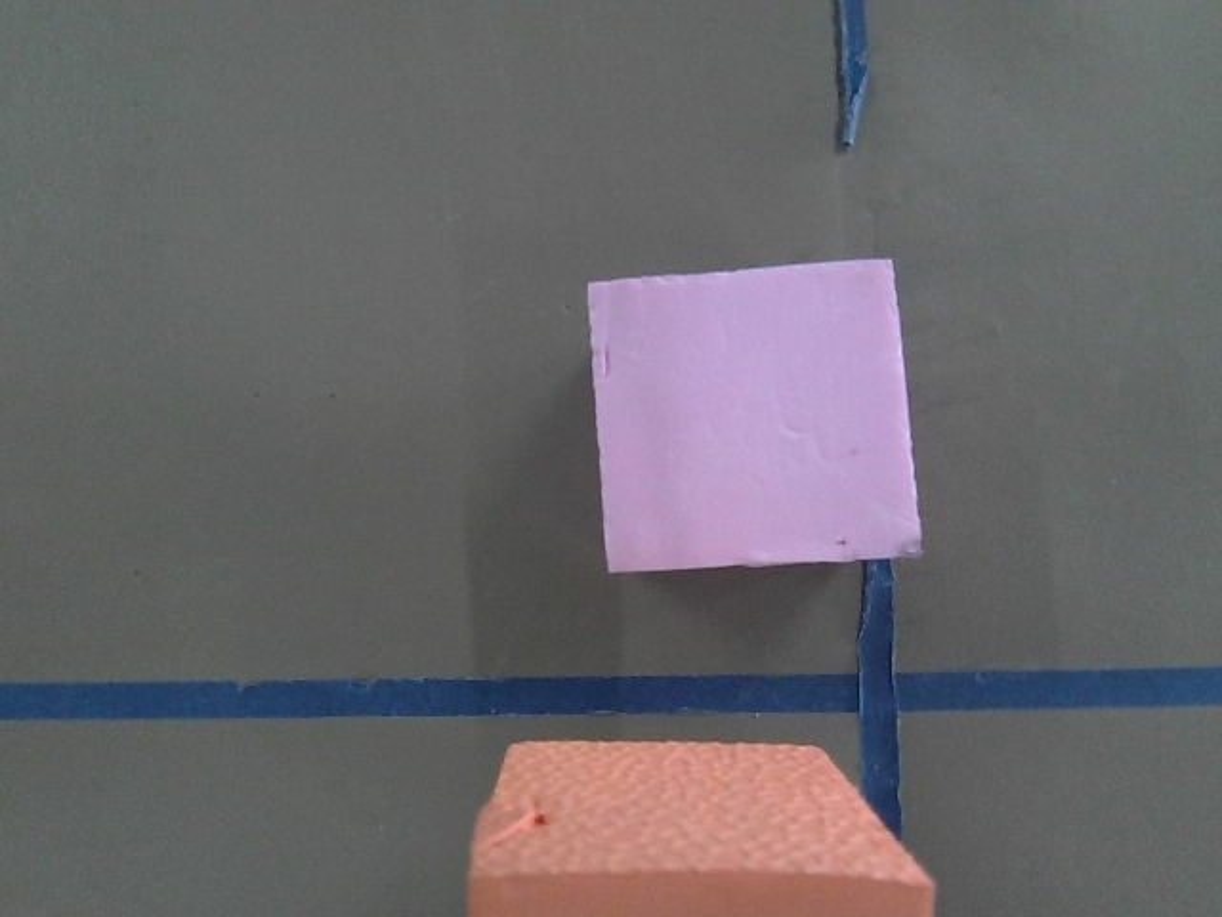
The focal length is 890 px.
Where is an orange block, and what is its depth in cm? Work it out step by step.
Location: (697, 833)
Opposite edges: (474, 829), (888, 829)
Span in pixels = 888 - 474 = 414 px
Actual span ≈ 4.9 cm
Depth = focal length * actual span / span in pixels = 890 * 4.9 / 414 = 10.5 cm
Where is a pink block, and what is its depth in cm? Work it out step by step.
Location: (755, 413)
Opposite edges: (595, 430), (908, 406)
Span in pixels = sqrt((908 - 595)^2 + (430 - 406)^2) = 314 px
Actual span ≈ 6.2 cm
Depth = focal length * actual span / span in pixels = 890 * 6.2 / 314 = 17.6 cm
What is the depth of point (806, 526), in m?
0.175
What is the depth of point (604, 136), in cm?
24.5
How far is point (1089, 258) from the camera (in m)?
0.237
